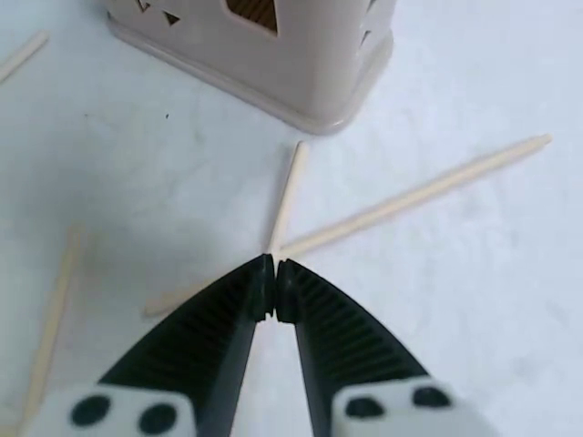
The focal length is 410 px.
Q: How far from the camera would you say the point at (311, 154) is, in mm? Return JSON.
A: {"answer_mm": 198}
Q: How far from the camera would you say the point at (455, 70) is, in mm? Return JSON.
A: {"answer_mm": 206}
Q: How far from the camera would you say the point at (438, 14) is, in mm? Return JSON.
A: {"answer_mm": 216}
Q: How far from the camera would you say the point at (129, 29) is, in mm? Return JSON.
A: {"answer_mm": 212}
Q: How far from the camera would you say the point at (156, 112) is, in mm? Return JSON.
A: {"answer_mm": 209}
